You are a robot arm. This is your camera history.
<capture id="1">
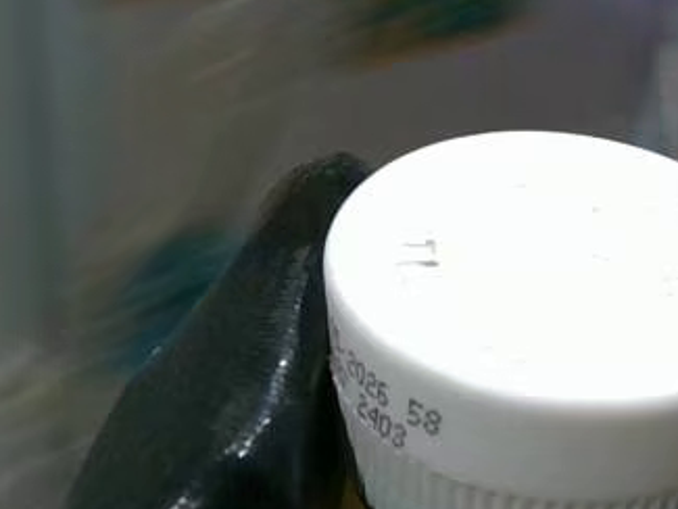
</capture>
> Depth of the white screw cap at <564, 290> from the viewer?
0.061 metres
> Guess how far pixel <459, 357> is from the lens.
0.056 metres
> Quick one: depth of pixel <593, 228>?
0.066 metres
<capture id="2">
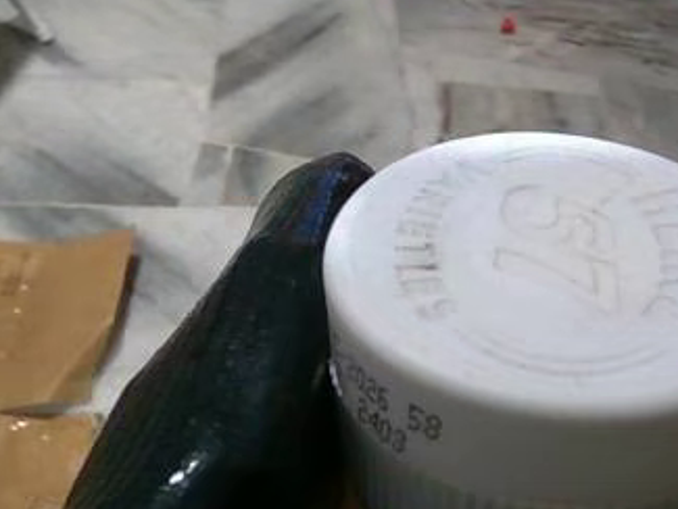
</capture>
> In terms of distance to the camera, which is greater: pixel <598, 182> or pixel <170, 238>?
pixel <170, 238>
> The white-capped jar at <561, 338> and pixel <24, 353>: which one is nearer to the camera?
the white-capped jar at <561, 338>
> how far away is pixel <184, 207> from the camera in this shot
1.154 metres
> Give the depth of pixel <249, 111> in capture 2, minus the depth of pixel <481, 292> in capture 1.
1.228 metres
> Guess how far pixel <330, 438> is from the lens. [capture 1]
0.067 metres
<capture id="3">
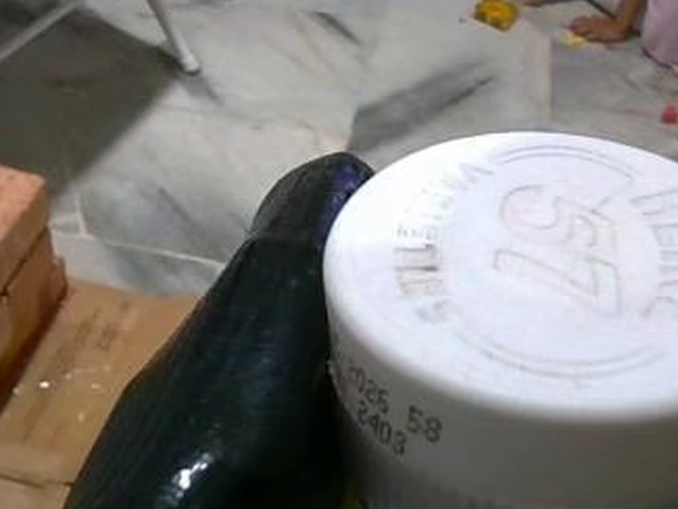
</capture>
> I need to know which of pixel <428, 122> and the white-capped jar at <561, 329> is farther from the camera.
pixel <428, 122>
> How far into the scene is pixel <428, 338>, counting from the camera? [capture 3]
0.059 metres
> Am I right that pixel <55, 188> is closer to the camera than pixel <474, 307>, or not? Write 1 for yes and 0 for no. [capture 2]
0
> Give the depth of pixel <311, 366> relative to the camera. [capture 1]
0.065 metres
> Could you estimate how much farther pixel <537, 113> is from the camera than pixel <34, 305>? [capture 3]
0.371 metres
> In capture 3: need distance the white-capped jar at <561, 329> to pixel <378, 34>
1.388 metres
